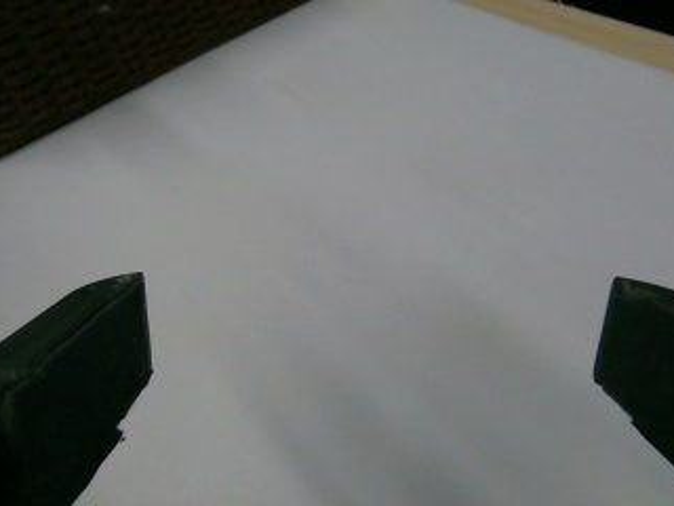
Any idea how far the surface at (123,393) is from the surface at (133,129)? Around 33.1 cm.
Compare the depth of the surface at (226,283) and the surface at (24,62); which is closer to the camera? The surface at (226,283).
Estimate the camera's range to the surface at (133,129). Around 35.8 cm.
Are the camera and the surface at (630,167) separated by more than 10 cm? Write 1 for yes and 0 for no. 1
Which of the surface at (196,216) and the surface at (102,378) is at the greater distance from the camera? The surface at (196,216).
